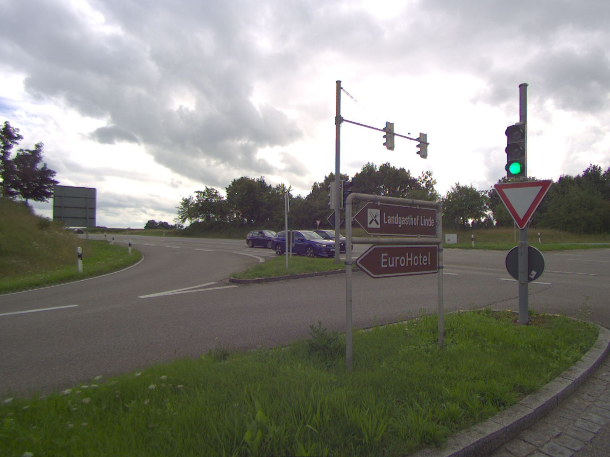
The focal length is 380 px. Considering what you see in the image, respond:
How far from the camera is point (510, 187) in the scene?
621cm

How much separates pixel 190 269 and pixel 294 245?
8.05 m

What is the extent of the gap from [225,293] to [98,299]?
9.35 ft

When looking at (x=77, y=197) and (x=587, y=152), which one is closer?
(x=587, y=152)

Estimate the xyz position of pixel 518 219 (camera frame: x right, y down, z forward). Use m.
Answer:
(3.48, -0.15, 6.13)

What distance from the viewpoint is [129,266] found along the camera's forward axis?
16.1 meters

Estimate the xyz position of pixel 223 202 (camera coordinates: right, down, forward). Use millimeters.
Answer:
(-16426, -5177, 76267)

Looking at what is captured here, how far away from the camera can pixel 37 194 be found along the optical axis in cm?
4513

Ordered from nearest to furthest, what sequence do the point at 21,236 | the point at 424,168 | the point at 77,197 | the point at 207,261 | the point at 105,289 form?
the point at 105,289 → the point at 207,261 → the point at 21,236 → the point at 77,197 → the point at 424,168

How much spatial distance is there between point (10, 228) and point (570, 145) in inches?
922

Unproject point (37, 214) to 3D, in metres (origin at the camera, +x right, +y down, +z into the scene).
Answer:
(-21.06, -1.02, 29.44)

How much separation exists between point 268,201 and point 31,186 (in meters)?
34.5

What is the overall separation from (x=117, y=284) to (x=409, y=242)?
9.61 metres

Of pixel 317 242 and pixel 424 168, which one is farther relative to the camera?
pixel 424 168

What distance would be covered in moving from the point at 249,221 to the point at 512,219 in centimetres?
6543

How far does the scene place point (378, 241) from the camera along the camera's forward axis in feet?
13.2

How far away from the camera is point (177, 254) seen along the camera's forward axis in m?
22.2

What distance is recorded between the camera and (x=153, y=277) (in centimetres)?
1230

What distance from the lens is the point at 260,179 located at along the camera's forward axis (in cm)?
7517

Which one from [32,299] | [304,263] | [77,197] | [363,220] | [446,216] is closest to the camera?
[363,220]

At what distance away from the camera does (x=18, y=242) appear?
18.0 m

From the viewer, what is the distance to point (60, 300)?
8.42 meters
